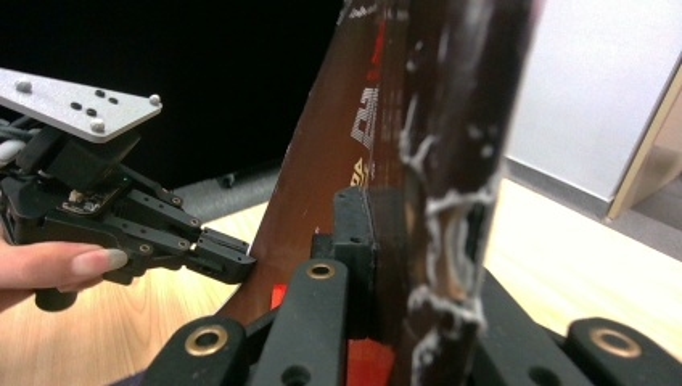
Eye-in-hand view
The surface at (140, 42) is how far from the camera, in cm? 103.0
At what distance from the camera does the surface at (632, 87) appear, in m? 1.151
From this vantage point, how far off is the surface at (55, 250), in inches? 7.0
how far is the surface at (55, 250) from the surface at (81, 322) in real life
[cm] 17.8
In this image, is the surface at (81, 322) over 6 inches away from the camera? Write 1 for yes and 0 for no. 1
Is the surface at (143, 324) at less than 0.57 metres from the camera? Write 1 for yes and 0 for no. 1
